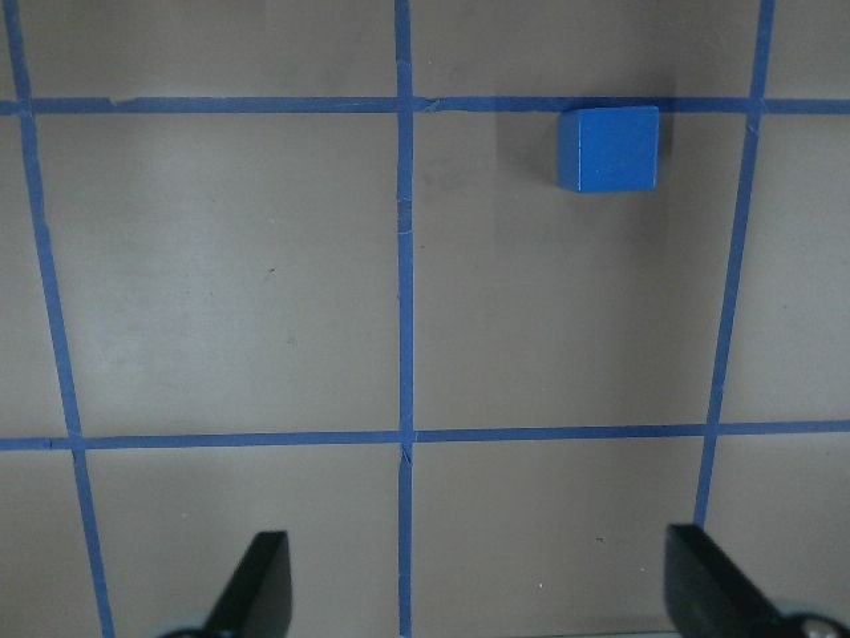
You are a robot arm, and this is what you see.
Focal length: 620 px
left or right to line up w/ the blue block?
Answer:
right
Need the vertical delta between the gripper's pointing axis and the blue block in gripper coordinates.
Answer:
up by 14 cm
